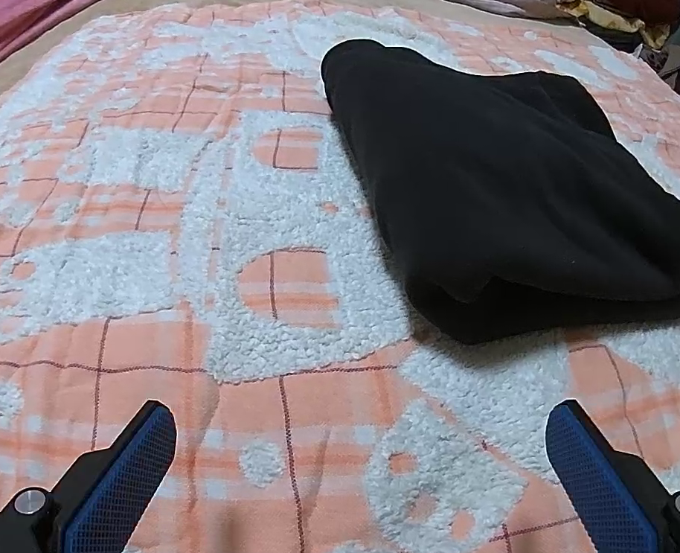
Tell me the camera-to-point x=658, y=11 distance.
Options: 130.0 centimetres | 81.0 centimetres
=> 130.0 centimetres
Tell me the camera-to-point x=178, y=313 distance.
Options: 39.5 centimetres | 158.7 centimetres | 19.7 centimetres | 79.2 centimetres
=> 19.7 centimetres
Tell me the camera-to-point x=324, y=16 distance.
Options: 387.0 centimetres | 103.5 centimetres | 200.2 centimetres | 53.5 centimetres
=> 53.5 centimetres
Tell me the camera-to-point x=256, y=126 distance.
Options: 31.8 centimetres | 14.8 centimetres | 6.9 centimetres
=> 31.8 centimetres
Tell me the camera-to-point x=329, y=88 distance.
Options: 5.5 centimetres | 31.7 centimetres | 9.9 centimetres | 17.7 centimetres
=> 31.7 centimetres
